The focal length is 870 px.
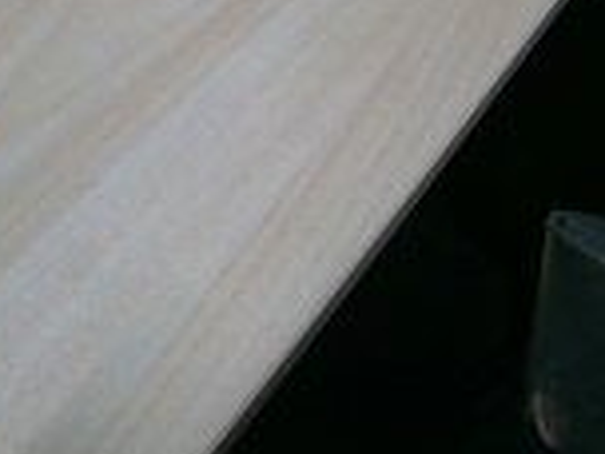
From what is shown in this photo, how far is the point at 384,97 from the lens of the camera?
16.5cm

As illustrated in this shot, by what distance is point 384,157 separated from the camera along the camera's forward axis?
0.159 meters

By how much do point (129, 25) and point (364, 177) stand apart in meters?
0.055

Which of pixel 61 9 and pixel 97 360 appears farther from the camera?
pixel 61 9

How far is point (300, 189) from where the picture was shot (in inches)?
6.04

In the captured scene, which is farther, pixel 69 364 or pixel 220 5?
pixel 220 5

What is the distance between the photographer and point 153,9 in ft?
0.551

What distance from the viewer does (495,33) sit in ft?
0.575

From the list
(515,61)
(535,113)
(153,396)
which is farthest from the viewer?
(535,113)

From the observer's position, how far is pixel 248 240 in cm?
14.7

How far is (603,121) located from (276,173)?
191 millimetres

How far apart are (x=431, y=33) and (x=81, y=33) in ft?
0.224

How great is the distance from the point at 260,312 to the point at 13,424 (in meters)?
0.043

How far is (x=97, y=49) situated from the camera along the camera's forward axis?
0.162 metres

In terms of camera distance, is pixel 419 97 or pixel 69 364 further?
pixel 419 97

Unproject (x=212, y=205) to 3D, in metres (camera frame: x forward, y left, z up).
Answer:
(0.150, 0.016, 0.004)

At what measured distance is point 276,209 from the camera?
151 mm

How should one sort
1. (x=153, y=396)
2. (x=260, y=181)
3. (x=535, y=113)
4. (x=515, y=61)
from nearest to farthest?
(x=153, y=396) < (x=260, y=181) < (x=515, y=61) < (x=535, y=113)

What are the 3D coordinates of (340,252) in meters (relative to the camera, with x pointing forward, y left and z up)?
(0.149, -0.006, -0.004)

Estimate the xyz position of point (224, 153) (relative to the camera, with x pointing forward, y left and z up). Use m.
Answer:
(0.155, 0.014, 0.013)

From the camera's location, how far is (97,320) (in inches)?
5.39

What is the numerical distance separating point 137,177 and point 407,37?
6.1 cm

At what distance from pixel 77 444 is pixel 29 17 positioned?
8.5cm
